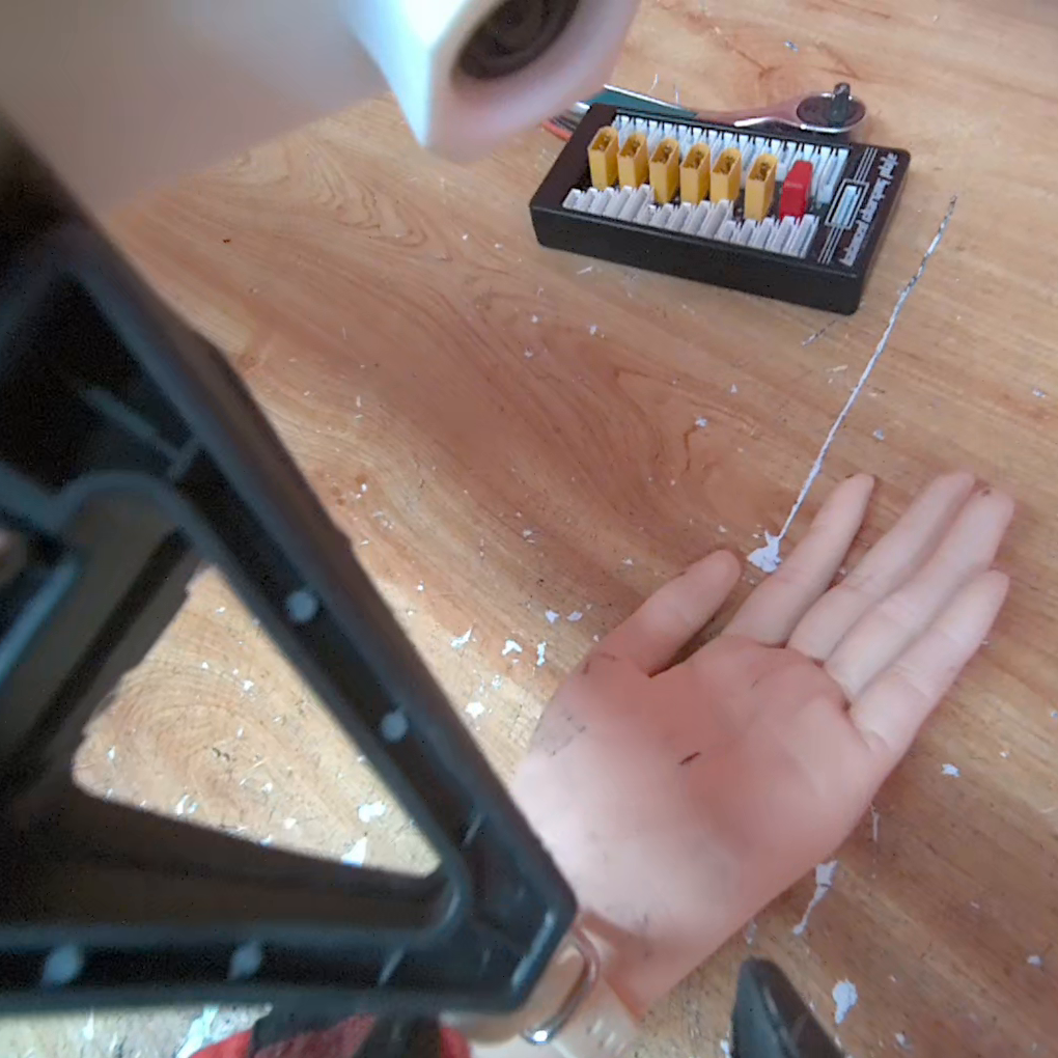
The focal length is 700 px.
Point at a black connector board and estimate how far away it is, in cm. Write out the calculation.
Pixel: (716, 222)
Edges: (552, 165), (883, 234)
Size in the image = √((883 - 552)² + (234 - 165)²) = 338 px
Physical size ≈ 14.2 cm
Distance = focal length × physical size / size in the image = 700 × 14.2 / 338 = 29.4 cm
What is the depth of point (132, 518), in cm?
7.0
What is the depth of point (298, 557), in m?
0.07
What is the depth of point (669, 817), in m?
0.19
